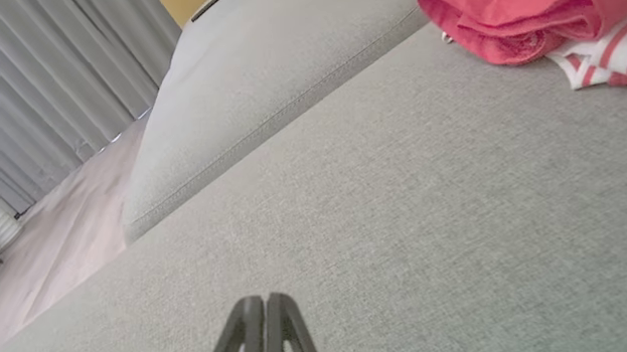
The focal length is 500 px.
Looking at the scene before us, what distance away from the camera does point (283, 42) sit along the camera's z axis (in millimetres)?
799

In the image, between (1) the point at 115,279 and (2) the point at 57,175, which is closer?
(1) the point at 115,279

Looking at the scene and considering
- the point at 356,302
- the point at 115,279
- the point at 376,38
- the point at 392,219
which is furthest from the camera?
the point at 376,38

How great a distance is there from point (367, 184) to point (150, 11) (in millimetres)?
3736

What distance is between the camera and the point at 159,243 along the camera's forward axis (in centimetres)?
40.4

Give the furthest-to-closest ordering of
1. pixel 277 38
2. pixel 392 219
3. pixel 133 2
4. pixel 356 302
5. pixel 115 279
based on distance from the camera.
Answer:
pixel 133 2 → pixel 277 38 → pixel 115 279 → pixel 392 219 → pixel 356 302

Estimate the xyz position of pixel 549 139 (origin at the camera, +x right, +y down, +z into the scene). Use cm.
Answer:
(10.3, -1.5, 23.7)

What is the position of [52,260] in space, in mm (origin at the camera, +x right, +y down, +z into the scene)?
(-1228, 386, 2189)

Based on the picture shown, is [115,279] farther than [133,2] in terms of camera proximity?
No

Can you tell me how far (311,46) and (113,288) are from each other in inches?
17.79

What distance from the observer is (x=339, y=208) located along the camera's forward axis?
28.0 centimetres

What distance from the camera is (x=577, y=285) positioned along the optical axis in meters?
0.17

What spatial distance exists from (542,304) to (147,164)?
706mm

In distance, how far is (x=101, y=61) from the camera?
12.060 feet

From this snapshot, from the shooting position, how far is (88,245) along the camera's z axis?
2015 millimetres

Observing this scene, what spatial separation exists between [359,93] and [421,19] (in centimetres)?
30.4

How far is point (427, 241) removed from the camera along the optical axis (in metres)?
0.22

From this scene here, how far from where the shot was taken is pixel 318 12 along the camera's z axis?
84.1cm

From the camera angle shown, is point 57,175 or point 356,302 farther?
point 57,175

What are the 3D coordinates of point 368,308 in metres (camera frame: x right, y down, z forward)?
(0.024, 0.056, 0.210)

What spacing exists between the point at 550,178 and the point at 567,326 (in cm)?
7.2

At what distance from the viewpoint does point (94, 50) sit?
3.64m

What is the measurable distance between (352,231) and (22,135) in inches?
164.48
